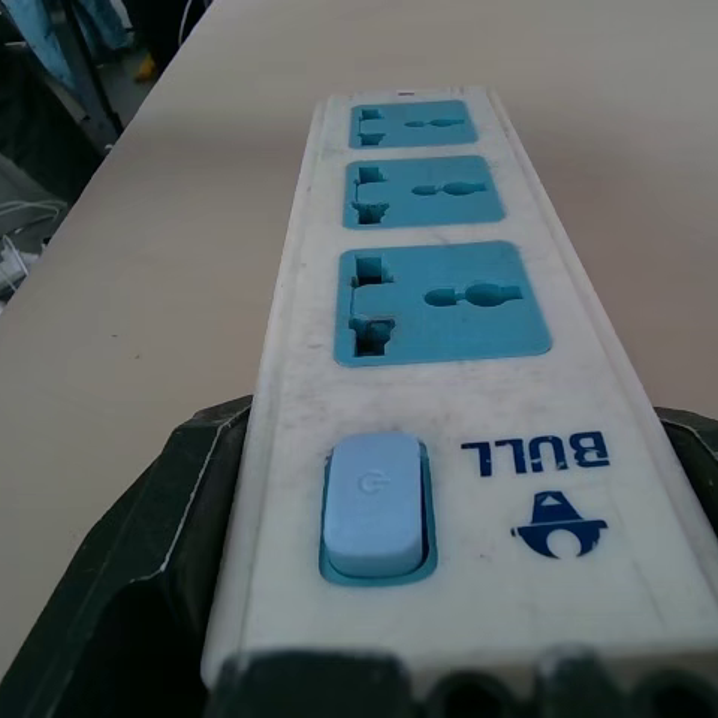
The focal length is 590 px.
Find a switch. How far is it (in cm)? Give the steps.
Location: (374, 506)
Opposite edges: (374, 434), (374, 581)
Size in the image = 581 - 434 = 147 px
Physical size ≈ 1.7 cm
Depth = focal length · physical size / size in the image = 590 · 1.7 / 147 = 6.8 cm
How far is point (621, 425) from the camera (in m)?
0.075
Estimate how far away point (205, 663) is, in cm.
6.0
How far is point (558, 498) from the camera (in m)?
0.067
